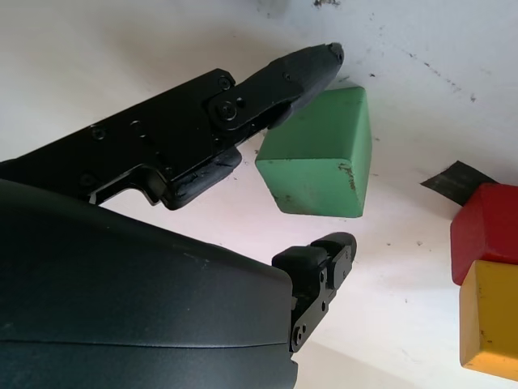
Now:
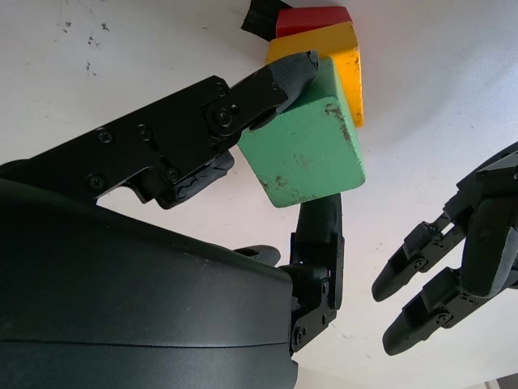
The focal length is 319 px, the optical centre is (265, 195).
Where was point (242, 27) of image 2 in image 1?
[422, 183]
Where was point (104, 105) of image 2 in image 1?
[236, 199]
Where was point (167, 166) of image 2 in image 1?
on the gripper
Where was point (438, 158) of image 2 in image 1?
out of view
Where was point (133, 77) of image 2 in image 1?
hidden
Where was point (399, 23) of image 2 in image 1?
out of view
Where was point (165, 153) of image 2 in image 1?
on the gripper
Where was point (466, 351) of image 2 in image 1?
out of view
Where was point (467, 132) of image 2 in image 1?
out of view
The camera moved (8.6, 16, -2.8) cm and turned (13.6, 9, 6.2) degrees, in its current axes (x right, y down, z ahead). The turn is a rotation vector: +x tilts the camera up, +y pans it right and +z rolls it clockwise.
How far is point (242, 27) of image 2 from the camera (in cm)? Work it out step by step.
Match in image 1: (422, 183)
Lens distortion: small
With the camera's turn undone = (422, 183) rotated by (-13.6, -9, -6.2) degrees = (367, 244)
Parallax in y = 244 - 27 = 217 px
Pixels from centre = 244 - 195 = 49 px
Depth = (focal length · move down - pixels from centre · move ahead) / parallax = (319 · 16 - 49 · (-2.8)) / 217 = (5104 - (-137.2)) / 217 = 5241.2 / 217 = 24.2 cm
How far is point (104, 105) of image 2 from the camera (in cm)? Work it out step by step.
Match in image 1: (236, 199)
Lens distortion: small
With the camera's turn undone = (236, 199) rotated by (-13.6, -9, -6.2) degrees = (187, 284)
Parallax in y = 284 - 105 = 179 px
Pixels from centre = 284 - 195 = 89 px
Depth = (focal length · move down - pixels from centre · move ahead) / parallax = (319 · 16 - 89 · (-2.8)) / 179 = (5104 - (-249.2)) / 179 = 5353.2 / 179 = 29.9 cm
